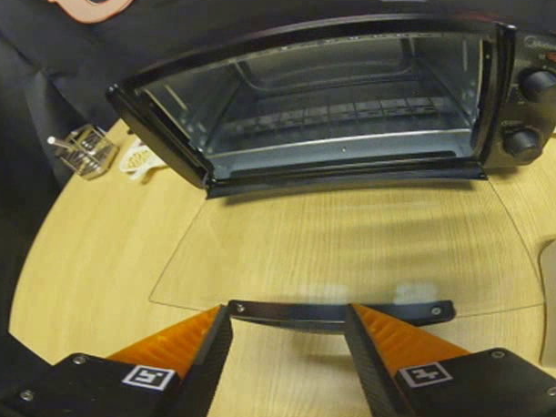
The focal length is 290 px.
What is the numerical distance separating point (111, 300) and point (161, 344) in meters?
0.273

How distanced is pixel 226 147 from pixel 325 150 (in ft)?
0.381

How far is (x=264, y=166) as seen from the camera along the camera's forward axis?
0.316 m

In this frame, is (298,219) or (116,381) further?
(298,219)

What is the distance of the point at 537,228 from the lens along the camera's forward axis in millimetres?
206

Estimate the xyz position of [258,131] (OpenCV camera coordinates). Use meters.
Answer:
(-0.025, -0.114, 0.367)

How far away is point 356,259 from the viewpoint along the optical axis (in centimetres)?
25.7

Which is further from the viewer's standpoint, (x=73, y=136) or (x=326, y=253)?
(x=73, y=136)

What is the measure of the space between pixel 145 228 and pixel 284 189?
0.197 metres

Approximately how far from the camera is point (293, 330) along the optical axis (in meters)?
0.236

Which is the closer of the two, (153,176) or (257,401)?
(257,401)

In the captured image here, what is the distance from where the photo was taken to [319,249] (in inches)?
10.76

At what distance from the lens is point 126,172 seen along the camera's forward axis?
1.537 feet

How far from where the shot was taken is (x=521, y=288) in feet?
0.601

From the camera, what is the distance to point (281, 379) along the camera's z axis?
0.212m

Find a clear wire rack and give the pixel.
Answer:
[84, 150]

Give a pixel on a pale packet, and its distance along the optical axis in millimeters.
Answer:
(141, 159), 459 millimeters

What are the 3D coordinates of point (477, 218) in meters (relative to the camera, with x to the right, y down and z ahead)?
(0.194, 0.013, 0.238)

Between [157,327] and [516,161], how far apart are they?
41.5 cm
